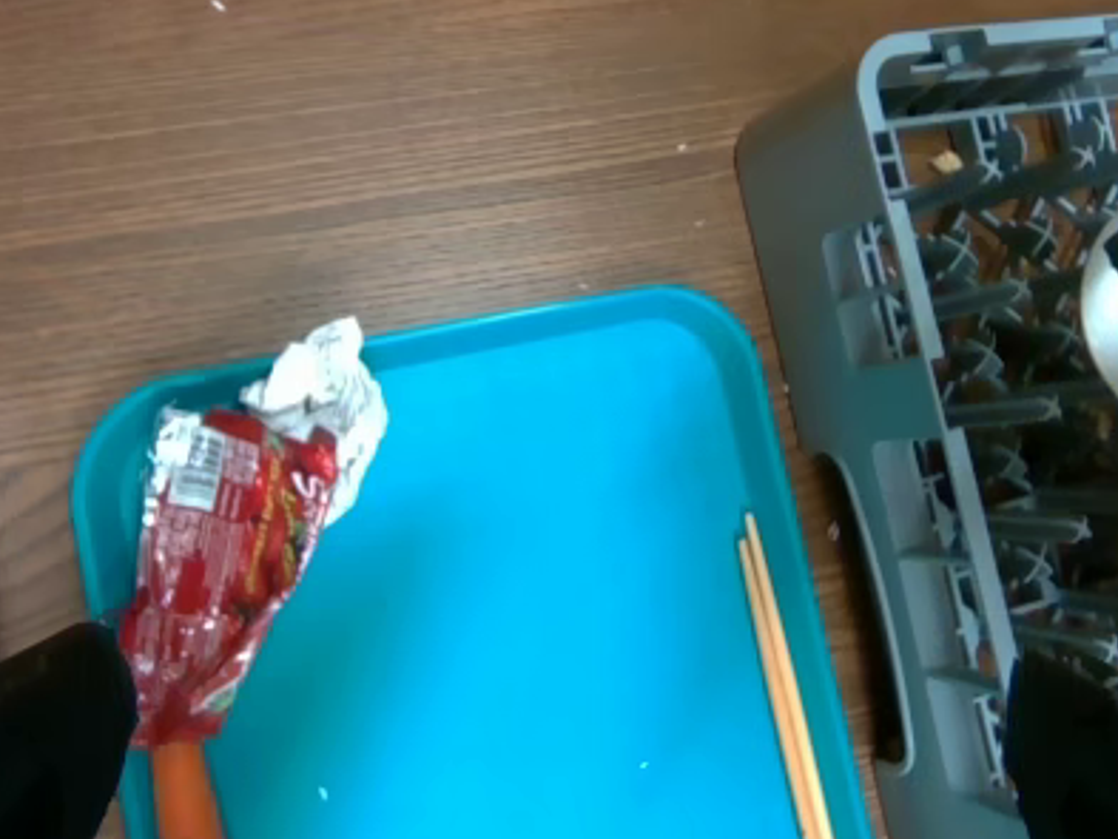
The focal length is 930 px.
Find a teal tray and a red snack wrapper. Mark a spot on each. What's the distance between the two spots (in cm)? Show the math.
Teal tray: at (502, 703), depth ≈ 40.6 cm
Red snack wrapper: at (243, 484), depth ≈ 35.8 cm
Difference in the image plane ≈ 14.2 cm
Depth difference = 40.6 - 35.8 = 4.8 cm
Distance = √(difference in the image plane² + depth difference²) = √(14.2² + 4.8²) = 15.0 cm
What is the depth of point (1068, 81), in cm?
47.4
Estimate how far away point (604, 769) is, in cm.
41.4
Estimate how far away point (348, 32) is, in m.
0.43
